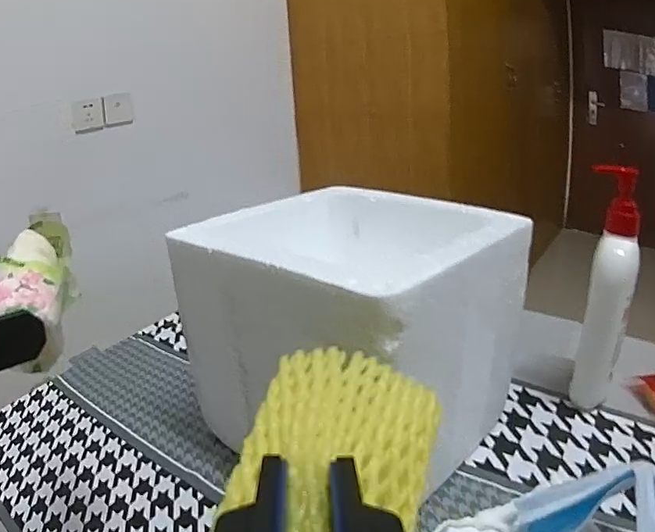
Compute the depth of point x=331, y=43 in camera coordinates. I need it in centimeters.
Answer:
I'd estimate 150.8 cm.
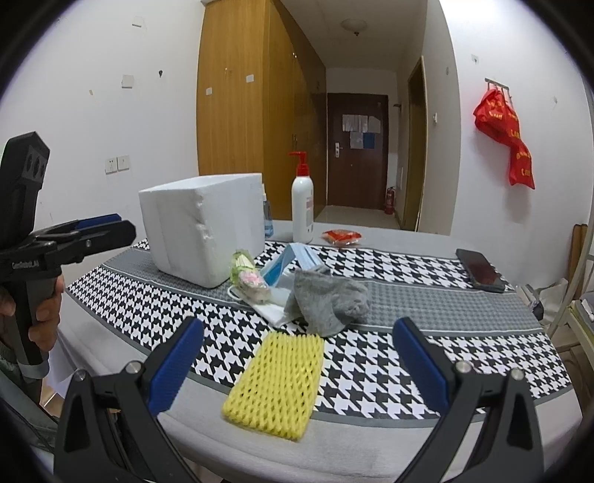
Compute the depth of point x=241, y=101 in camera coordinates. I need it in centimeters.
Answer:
I'd estimate 130.5 cm.
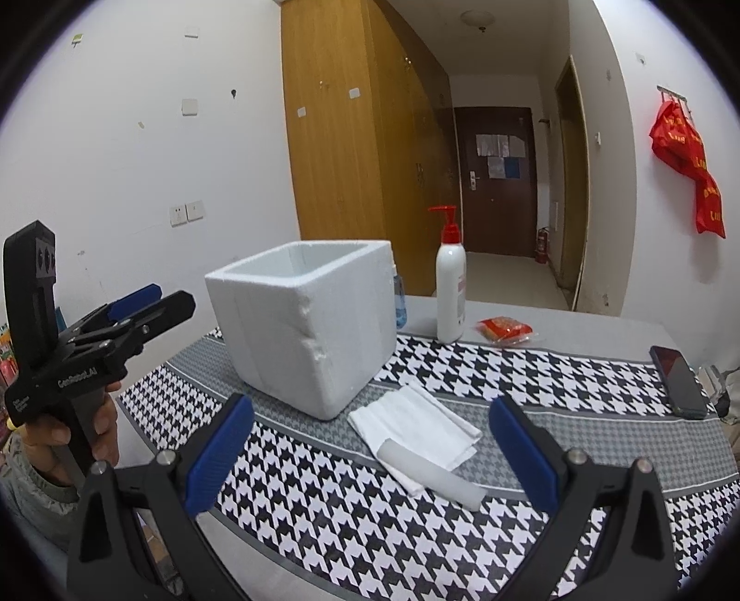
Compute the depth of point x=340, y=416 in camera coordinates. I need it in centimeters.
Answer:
I'd estimate 30.3 cm.
